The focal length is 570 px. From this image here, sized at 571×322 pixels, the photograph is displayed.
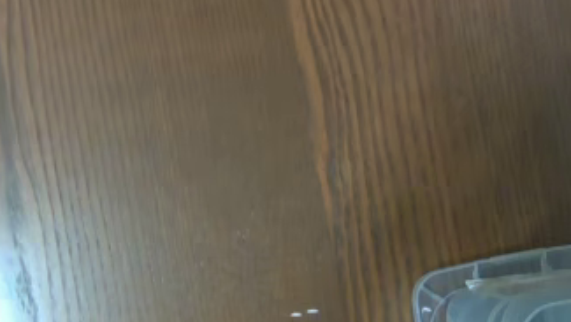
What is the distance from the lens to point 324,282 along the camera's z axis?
1.202ft

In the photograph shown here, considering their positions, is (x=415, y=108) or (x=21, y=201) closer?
(x=21, y=201)

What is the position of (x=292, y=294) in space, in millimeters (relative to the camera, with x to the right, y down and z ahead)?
(4, 85, 362)

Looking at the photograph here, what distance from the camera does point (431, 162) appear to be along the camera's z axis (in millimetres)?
387

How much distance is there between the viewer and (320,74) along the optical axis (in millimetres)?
381

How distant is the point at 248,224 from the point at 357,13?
0.15 metres

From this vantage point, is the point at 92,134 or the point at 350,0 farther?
the point at 350,0

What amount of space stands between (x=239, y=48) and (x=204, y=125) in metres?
0.06

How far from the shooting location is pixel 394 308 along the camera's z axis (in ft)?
1.22

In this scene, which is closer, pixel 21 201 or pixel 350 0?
pixel 21 201

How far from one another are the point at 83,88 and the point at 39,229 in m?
0.09

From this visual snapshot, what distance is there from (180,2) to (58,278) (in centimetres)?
19.1

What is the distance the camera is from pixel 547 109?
405 millimetres

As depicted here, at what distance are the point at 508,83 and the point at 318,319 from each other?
0.20m

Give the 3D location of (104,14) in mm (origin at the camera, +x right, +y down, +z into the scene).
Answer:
(-116, -92, 362)

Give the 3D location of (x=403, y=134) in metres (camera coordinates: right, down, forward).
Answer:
(0.074, -0.016, 0.386)

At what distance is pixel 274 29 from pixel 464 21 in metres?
0.12

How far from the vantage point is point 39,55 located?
0.35m

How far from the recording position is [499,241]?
38.9 cm

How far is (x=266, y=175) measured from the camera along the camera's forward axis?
0.37m

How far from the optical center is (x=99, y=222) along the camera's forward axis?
13.63 inches
